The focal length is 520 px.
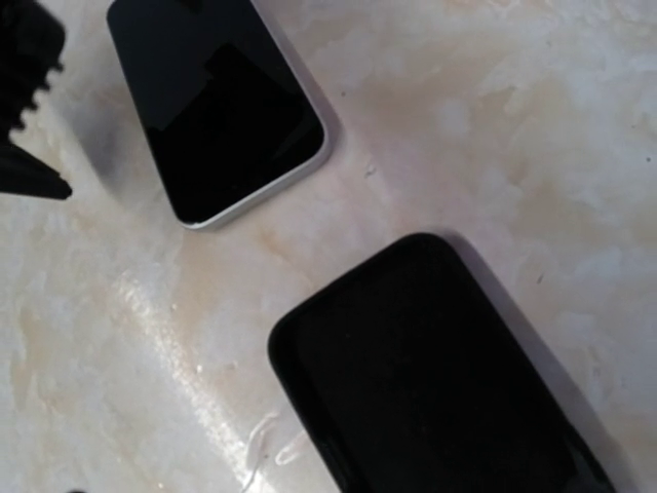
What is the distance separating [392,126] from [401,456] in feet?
0.400

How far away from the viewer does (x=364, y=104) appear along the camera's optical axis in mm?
206

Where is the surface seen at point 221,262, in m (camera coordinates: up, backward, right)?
(-0.006, -0.210, -0.041)

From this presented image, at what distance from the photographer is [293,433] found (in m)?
0.188

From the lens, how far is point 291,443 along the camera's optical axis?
0.614 feet

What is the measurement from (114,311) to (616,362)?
0.658 feet

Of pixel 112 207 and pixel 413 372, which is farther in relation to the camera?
pixel 112 207

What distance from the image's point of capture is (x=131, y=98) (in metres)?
0.232

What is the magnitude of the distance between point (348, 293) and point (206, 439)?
81 mm

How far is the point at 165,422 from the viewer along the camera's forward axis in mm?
203

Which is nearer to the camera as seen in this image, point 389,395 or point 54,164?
point 389,395

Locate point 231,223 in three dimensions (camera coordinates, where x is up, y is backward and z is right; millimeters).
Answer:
(10, -212, -38)

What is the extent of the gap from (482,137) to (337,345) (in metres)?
0.094

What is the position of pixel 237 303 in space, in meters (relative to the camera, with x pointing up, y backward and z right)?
(-0.022, -0.204, -0.034)

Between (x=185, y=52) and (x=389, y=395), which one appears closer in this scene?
(x=389, y=395)

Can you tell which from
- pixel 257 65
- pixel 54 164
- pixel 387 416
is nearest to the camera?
pixel 387 416

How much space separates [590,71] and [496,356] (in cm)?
11.4

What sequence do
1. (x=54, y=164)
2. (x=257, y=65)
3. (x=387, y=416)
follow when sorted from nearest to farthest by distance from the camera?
(x=387, y=416) → (x=257, y=65) → (x=54, y=164)

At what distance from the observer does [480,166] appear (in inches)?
7.37

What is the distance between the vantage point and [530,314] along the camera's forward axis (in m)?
0.172

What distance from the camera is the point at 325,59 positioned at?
215 mm

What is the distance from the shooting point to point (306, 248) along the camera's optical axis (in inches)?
7.90

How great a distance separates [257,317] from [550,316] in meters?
0.108
